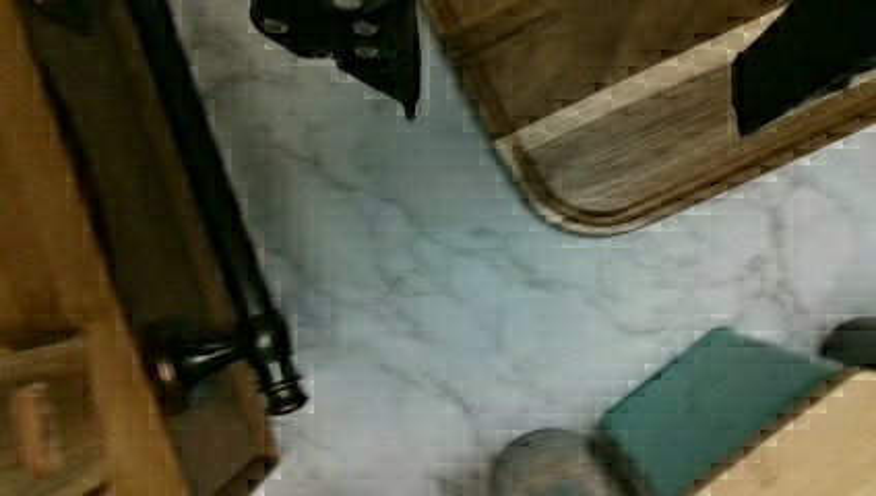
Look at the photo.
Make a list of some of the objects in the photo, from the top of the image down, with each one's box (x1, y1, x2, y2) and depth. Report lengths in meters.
1. wooden tray: [426, 0, 876, 236]; 0.406 m
2. wooden drawer cabinet: [0, 0, 277, 496]; 0.321 m
3. wooden tray: [0, 327, 105, 496]; 0.278 m
4. green box: [597, 327, 841, 496]; 0.345 m
5. wooden tray: [684, 370, 876, 496]; 0.268 m

